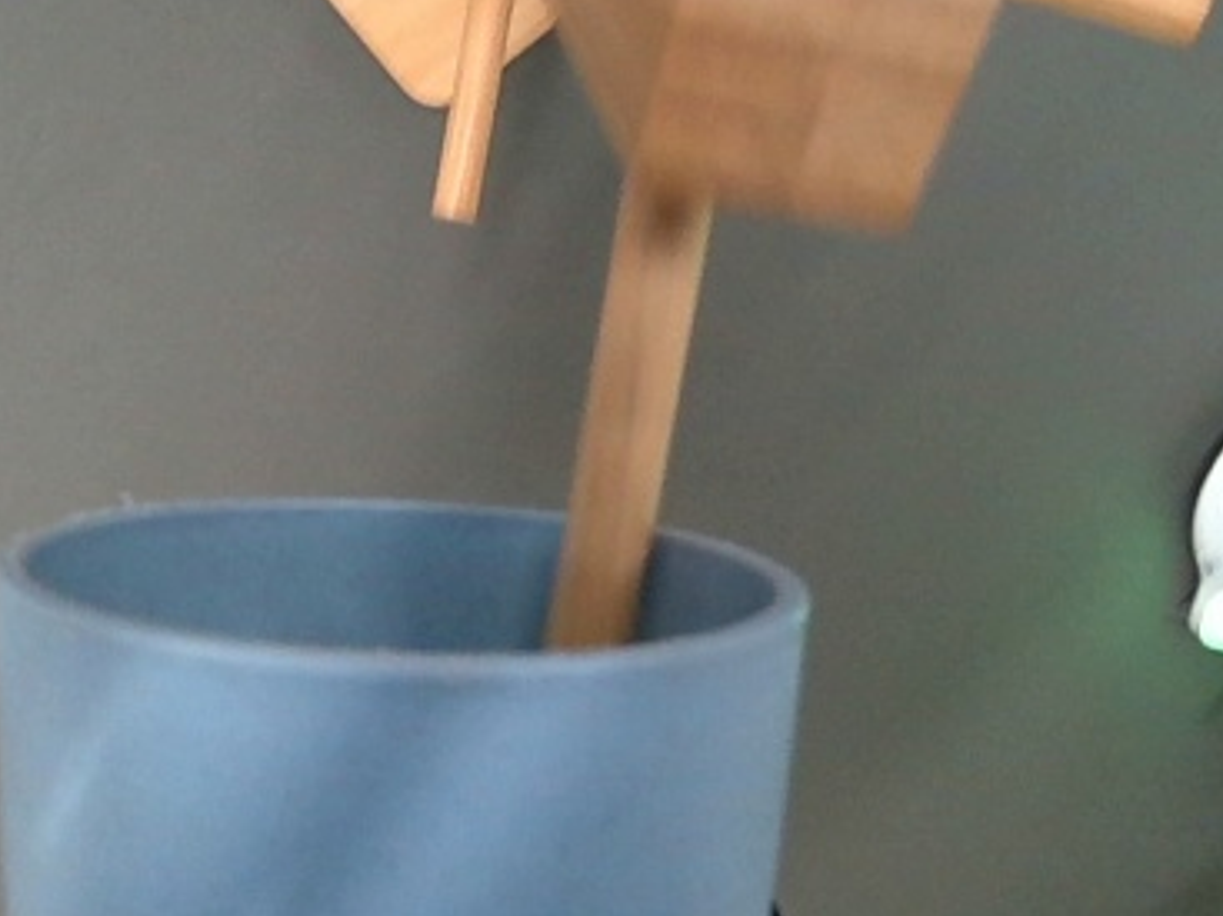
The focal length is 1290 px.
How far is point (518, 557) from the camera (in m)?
0.174
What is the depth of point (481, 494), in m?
0.534
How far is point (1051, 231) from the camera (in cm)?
47.9
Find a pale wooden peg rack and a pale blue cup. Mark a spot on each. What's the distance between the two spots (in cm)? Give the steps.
Pale wooden peg rack: pixel (774, 4), depth ≈ 9.4 cm
Pale blue cup: pixel (391, 894), depth ≈ 9.4 cm
Offset in the image plane ≈ 7.0 cm
Depth offset = 9.4 − 9.4 = 0.0 cm
Distance = √(offset in the image plane² + depth offset²) = √(7.0² + 0.0²) = 7.0 cm
